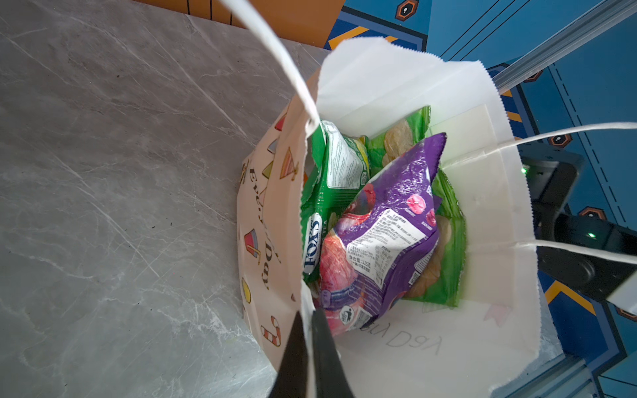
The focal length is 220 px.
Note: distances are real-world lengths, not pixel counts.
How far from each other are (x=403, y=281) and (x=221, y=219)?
254 millimetres

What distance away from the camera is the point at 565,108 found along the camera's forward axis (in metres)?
0.58

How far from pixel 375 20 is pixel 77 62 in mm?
520

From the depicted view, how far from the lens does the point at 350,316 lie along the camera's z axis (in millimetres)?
158

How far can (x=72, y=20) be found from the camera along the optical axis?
32.3cm

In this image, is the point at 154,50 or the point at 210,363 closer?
the point at 210,363

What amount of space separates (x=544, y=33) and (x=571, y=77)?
124 millimetres

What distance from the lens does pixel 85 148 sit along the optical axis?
28.9 cm

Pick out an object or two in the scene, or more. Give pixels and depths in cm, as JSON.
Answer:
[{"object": "purple bag", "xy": [389, 221], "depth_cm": 16.7}, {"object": "green chips bag", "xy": [446, 241], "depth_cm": 19.7}]

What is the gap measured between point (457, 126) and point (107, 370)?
0.43 metres

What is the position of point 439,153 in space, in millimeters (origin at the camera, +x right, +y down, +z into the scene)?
(95, -28, 164)

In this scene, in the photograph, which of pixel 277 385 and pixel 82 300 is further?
pixel 82 300

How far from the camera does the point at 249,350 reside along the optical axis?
0.30 m

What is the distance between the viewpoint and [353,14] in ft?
1.50

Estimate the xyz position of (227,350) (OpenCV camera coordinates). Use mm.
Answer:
(-109, 188, 290)

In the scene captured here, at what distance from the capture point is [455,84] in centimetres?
19.1

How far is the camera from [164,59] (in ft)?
1.17

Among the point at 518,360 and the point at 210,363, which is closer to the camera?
the point at 518,360
